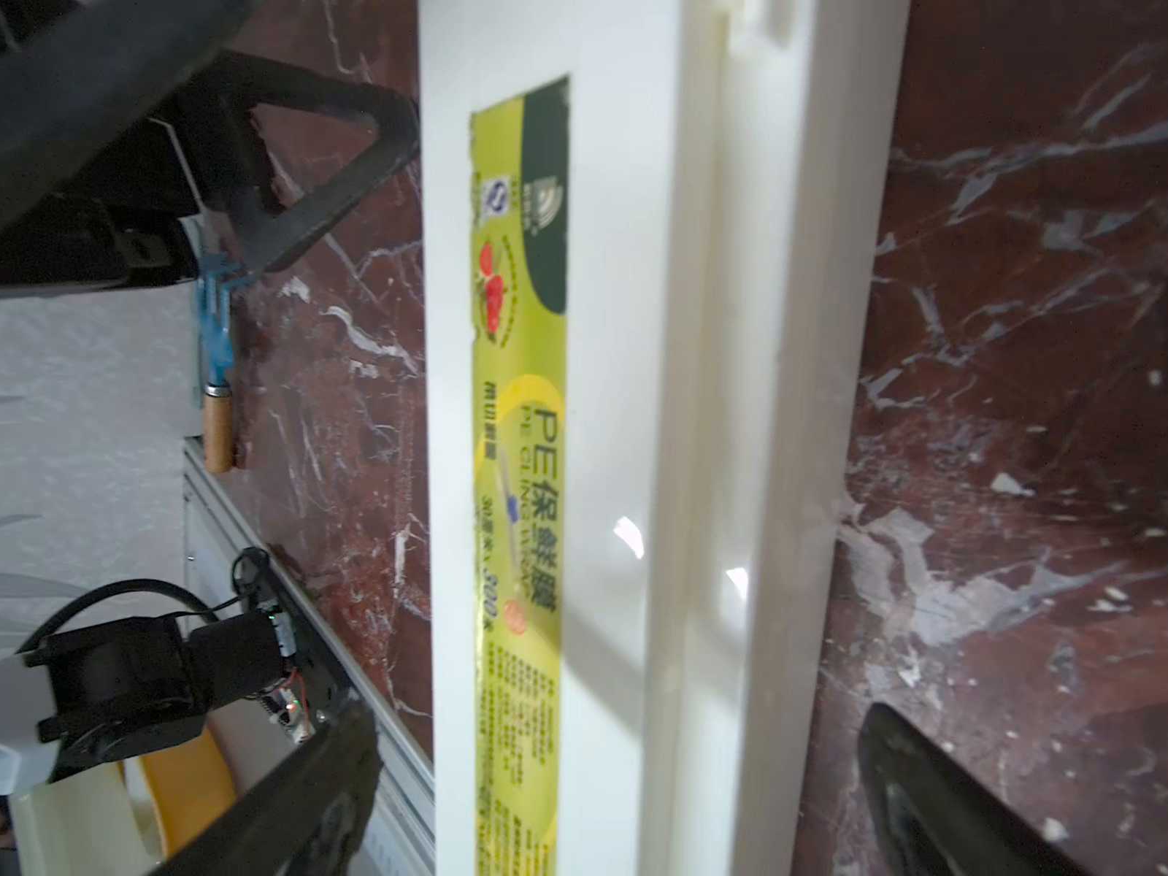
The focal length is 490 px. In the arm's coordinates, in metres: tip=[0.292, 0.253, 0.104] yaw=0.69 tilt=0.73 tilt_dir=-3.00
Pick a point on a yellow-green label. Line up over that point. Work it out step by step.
Yellow-green label: pixel (520, 144)
Going straight down, the gripper lands at: (630, 708)
Error right in the picture ≈ -0.024 m
Error up in the picture ≈ 0.104 m
Picture right, in the arm's axes = (cos(yaw), sin(yaw)) = (cos(0.69), sin(0.69)) = (0.771, 0.637)
Picture up, in the arm's axes = (-sin(yaw), cos(yaw)) = (-0.637, 0.771)
Move = error right × picture right + error up × picture up = -0.024 × (0.771, 0.637) + 0.104 × (-0.637, 0.771) = (-0.085, 0.065) m
Goal = tip + move = (0.292, 0.253) + (-0.085, 0.065) = (0.207, 0.318) m
Distance to move = √((-0.085)² + 0.065²) = 0.107 m
Lined up to begin with (within 0.02 m)? 0.107 ≥ 0.02, so no
